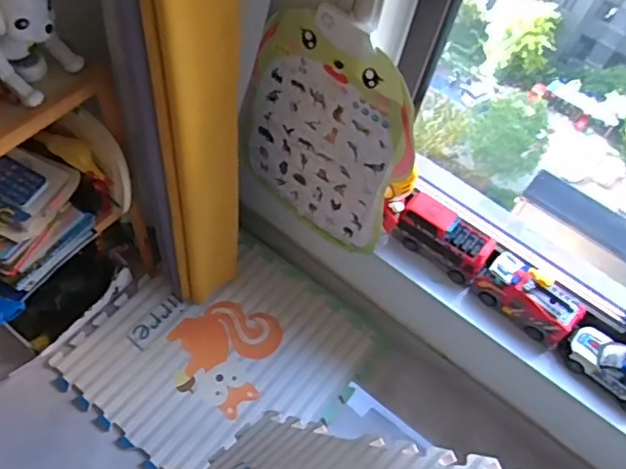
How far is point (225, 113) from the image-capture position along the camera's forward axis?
97.3 centimetres

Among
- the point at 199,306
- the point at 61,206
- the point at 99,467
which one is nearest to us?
the point at 61,206

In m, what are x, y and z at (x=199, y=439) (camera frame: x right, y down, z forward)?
(-0.255, 0.461, 1.220)

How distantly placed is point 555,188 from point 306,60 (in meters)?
0.681

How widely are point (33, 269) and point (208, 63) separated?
528mm

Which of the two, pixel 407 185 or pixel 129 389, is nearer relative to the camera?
pixel 407 185

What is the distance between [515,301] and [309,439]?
47.4 cm

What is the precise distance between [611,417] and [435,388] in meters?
0.409

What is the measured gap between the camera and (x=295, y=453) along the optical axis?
0.921 metres

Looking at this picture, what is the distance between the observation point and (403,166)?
99.3 cm

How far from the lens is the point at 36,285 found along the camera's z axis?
1031 mm

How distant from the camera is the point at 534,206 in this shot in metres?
1.358

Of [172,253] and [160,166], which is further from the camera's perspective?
[172,253]

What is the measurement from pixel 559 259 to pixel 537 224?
4.36 inches

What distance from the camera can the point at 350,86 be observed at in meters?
0.950

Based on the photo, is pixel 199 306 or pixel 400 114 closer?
pixel 400 114

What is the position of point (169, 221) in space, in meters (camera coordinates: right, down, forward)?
(-0.291, -0.024, 1.121)

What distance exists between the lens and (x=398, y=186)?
3.582ft

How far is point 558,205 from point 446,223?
336 mm

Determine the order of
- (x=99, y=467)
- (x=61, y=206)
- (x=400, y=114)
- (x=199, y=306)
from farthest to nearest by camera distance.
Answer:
(x=199, y=306) → (x=99, y=467) → (x=61, y=206) → (x=400, y=114)

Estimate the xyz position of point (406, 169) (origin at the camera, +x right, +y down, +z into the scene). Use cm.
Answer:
(15.9, -10.8, 99.6)

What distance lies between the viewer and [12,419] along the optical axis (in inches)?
46.71

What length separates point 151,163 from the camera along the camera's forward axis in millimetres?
1007
